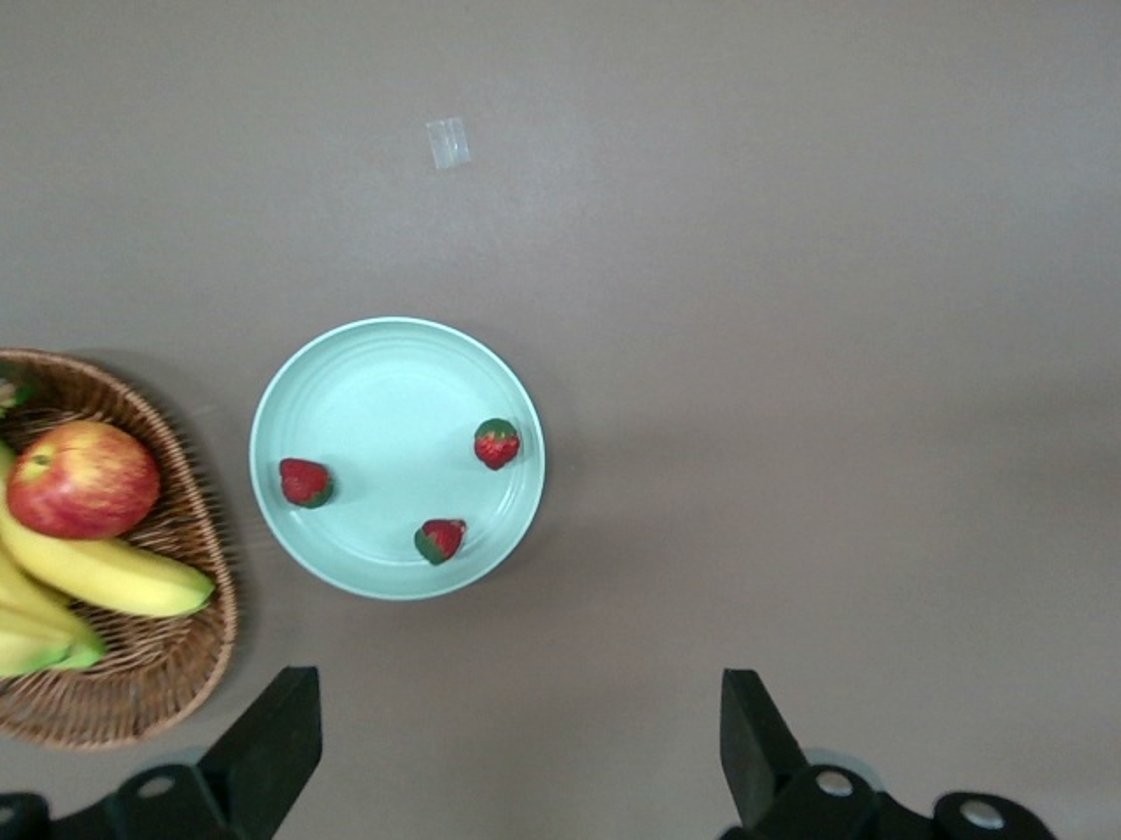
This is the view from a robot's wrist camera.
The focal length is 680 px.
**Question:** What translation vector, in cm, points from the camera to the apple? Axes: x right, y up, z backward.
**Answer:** [-29.0, -3.3, -40.3]

